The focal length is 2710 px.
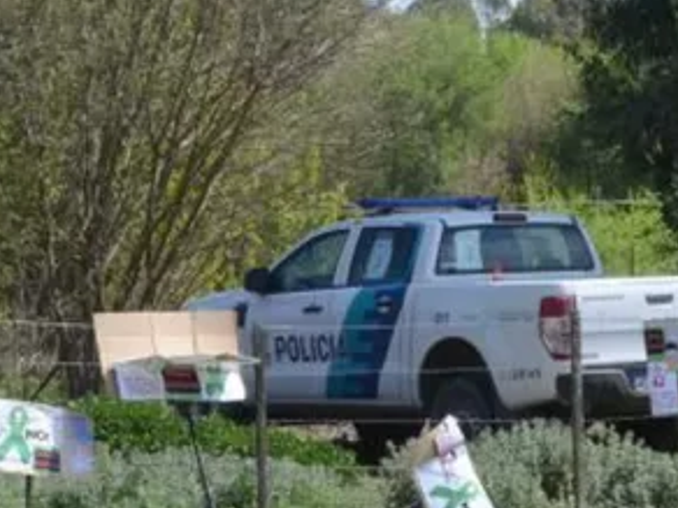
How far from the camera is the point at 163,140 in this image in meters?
30.0

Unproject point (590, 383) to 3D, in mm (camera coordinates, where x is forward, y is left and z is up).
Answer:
(19015, -1764, -915)

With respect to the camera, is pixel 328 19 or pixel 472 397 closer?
pixel 472 397

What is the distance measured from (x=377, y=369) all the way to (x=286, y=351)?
1.29m

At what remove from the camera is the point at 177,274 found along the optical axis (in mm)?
32110

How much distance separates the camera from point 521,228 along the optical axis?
21.1 meters

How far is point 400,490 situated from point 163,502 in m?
1.34

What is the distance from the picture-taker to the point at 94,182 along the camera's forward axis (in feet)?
98.2

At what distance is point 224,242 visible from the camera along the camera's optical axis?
32425mm

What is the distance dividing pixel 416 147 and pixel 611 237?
460 cm

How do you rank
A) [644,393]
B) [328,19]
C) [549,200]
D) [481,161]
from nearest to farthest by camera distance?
1. [644,393]
2. [328,19]
3. [549,200]
4. [481,161]

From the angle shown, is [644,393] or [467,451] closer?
[467,451]

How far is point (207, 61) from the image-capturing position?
29.5 meters

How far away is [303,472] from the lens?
53.6 feet

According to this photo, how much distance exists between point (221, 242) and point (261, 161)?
1164 mm

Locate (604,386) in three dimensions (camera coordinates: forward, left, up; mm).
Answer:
(19116, -1872, -936)

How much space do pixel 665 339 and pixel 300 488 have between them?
89.9 inches

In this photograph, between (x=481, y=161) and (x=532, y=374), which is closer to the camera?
(x=532, y=374)

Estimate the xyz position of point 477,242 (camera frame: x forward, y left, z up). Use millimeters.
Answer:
(20860, -1059, 88)

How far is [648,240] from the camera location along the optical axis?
46.0m

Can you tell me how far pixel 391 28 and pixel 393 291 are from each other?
10365 millimetres

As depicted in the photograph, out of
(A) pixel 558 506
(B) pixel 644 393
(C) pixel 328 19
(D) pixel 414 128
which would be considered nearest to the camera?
(A) pixel 558 506

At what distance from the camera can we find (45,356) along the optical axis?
3168 cm
